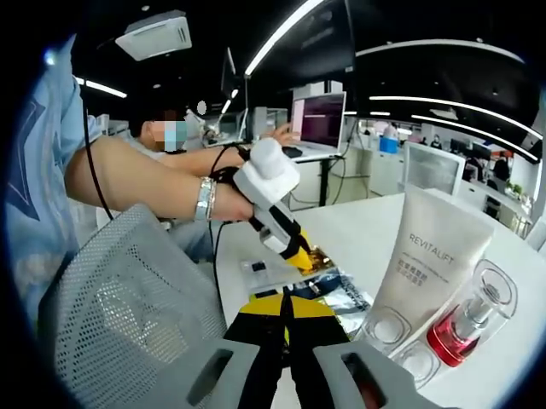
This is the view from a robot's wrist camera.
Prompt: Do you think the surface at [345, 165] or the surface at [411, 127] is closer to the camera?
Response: The surface at [345, 165] sits closer.

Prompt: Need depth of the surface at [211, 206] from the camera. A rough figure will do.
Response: Estimated at 0.23 m.

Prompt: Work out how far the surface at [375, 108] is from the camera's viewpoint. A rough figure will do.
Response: 3.96 m, roughly.

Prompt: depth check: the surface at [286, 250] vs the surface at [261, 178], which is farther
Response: It would be the surface at [286, 250].

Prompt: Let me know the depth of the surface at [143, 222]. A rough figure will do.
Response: Estimated at 0.16 m.

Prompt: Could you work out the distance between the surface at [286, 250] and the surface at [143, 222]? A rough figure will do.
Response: Estimated: 0.19 m.

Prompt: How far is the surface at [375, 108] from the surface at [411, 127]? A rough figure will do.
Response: 1.24 m or so.

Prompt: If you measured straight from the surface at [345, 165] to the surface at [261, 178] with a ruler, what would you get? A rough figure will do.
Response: The distance is about 3.50 m.

